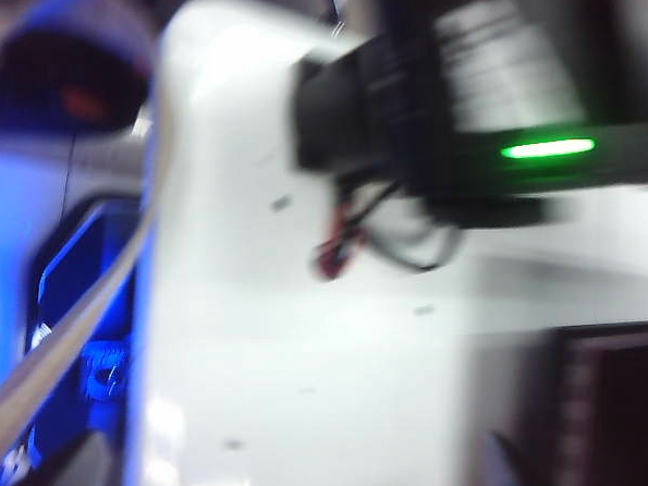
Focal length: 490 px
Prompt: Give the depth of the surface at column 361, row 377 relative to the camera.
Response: Approximately 25.6 cm

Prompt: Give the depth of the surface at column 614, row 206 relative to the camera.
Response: Approximately 38.7 cm

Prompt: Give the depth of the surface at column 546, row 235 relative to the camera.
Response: Approximately 34.0 cm

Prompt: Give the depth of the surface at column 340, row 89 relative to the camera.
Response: Approximately 18.8 cm

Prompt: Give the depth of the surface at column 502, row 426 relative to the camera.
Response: Approximately 31.7 cm

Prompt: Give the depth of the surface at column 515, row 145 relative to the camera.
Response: Approximately 12.0 cm

